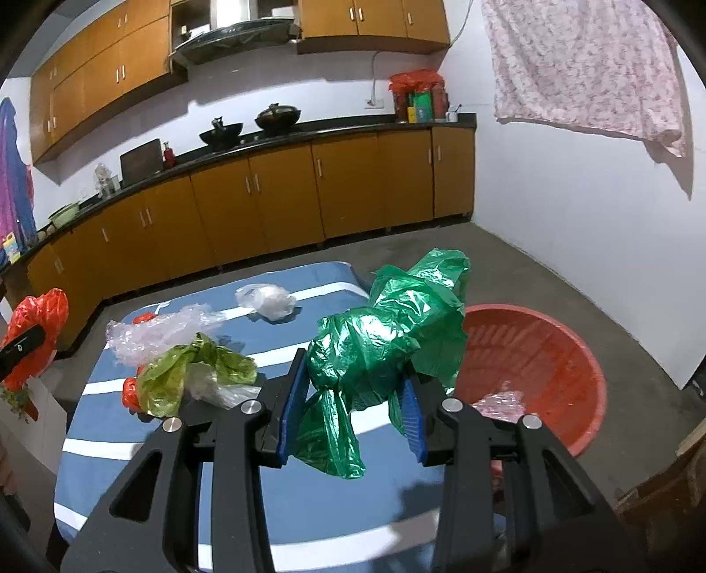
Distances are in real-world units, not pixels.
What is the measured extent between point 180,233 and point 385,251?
4.395 ft

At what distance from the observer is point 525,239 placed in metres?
1.471

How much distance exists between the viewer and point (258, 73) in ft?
4.945

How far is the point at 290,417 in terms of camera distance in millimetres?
76

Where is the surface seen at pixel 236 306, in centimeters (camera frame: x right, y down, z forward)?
(-21.6, 3.6, 47.8)

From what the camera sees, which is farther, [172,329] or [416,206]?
[416,206]

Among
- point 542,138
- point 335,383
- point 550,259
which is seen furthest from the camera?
point 550,259

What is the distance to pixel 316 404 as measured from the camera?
0.327ft

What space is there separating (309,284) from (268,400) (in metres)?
0.433

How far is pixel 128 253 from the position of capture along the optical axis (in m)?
1.409

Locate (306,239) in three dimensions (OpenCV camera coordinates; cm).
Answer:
(-29.8, -31.1, 175.8)

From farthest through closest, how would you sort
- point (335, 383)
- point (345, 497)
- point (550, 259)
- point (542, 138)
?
point (550, 259) → point (542, 138) → point (345, 497) → point (335, 383)

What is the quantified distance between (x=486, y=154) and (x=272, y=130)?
146.7 centimetres

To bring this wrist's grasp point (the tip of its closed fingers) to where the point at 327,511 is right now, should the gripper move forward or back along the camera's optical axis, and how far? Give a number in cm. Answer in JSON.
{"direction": "forward", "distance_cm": 5.3}

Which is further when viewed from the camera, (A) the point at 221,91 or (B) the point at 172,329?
(A) the point at 221,91

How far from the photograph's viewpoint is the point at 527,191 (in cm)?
133.4

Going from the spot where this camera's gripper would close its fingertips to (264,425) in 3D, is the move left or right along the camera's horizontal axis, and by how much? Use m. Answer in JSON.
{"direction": "left", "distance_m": 0.028}

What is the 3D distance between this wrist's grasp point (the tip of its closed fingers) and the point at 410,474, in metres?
0.165

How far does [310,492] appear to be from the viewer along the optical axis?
20.0cm

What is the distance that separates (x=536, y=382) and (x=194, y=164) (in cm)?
180.6

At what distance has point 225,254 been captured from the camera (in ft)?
5.420

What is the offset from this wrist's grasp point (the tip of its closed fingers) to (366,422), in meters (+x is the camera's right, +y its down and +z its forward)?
(0.013, 0.105, 0.132)

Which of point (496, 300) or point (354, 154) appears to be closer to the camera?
point (496, 300)

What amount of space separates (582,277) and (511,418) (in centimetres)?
121.7

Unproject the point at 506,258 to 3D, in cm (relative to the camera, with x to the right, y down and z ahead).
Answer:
(95.3, -17.9, 149.1)

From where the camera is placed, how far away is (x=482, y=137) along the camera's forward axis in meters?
1.552

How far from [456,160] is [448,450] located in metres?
2.015
